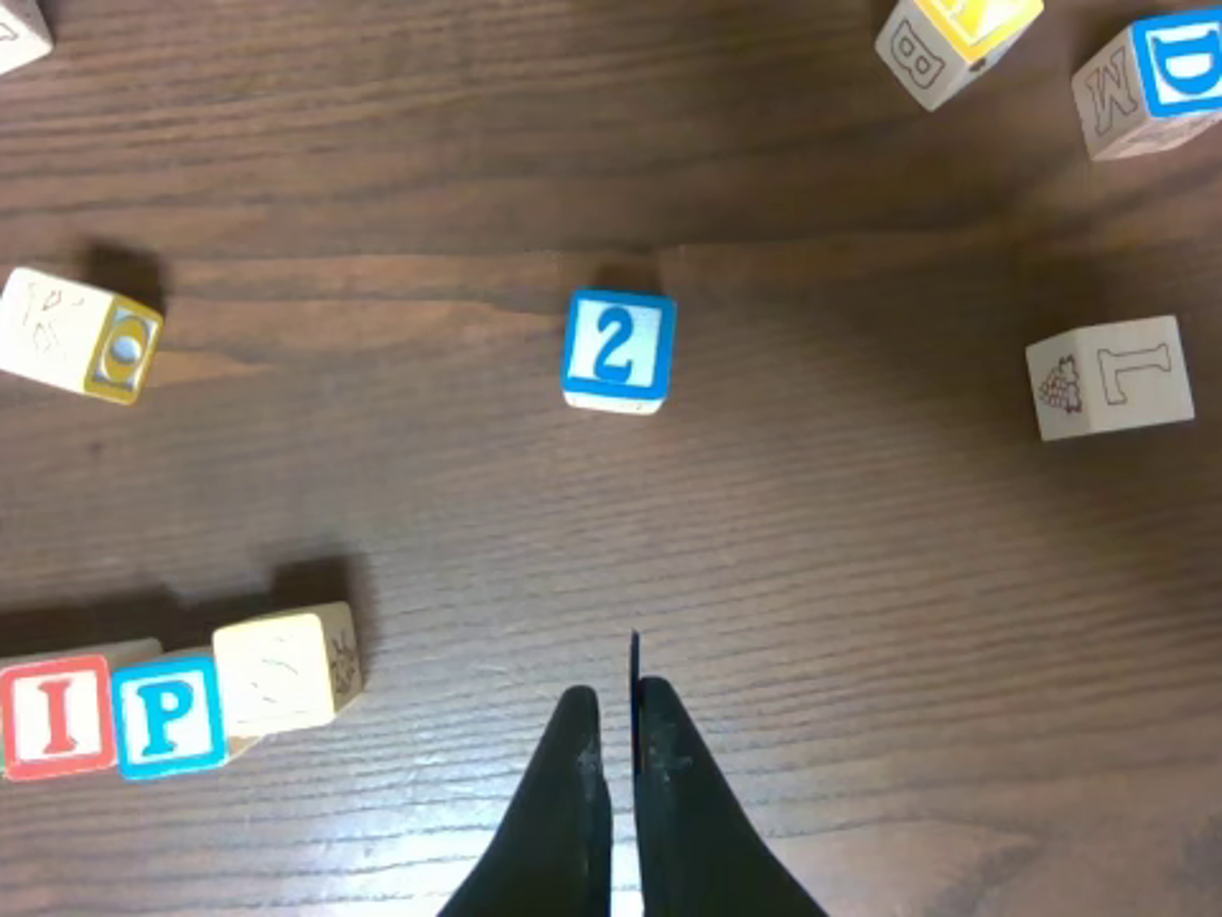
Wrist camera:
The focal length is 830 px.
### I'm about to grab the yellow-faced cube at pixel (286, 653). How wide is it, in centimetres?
My estimate is 3.6 centimetres.

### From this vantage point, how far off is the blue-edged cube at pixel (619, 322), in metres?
0.232 metres from the camera.

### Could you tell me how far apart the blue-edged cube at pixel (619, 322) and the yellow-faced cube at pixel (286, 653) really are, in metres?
It comes to 0.129 metres.

